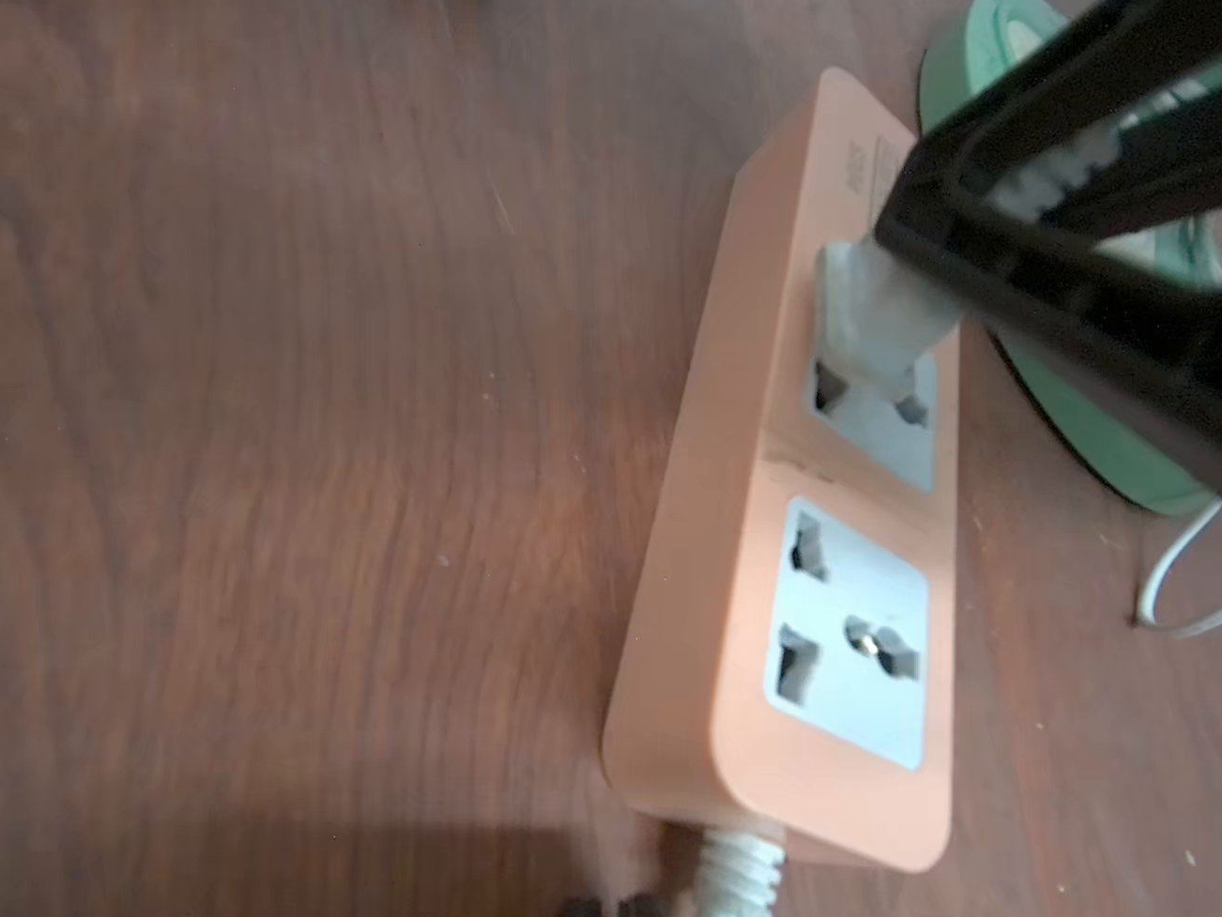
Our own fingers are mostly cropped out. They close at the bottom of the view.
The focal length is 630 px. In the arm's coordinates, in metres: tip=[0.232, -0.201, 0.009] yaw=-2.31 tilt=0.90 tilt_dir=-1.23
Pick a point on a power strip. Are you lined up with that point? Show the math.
Power strip: at (781, 704)
Spot straight below the gripper: (603, 901)
Error right in the picture ~ 0.010 m
Error up in the picture ~ 0.027 m
Picture right, in the arm's axes = (cos(yaw), sin(yaw)) = (cos(-2.31), sin(-2.31)) = (-0.674, -0.739)
Picture up, in the arm's axes = (-sin(yaw), cos(yaw)) = (0.739, -0.674)
Move = error right * picture right + error up * picture up = 0.010 * (-0.674, -0.739) + 0.027 * (0.739, -0.674) = (0.013, -0.026) m
Goal = tip + move = (0.232, -0.201) + (0.013, -0.026) = (0.245, -0.227) m
Distance to move = sqrt(0.013**2 + (-0.026)**2) = 0.029 m
Lined up (within 0.02 m)? 0.029 >= 0.02, so no
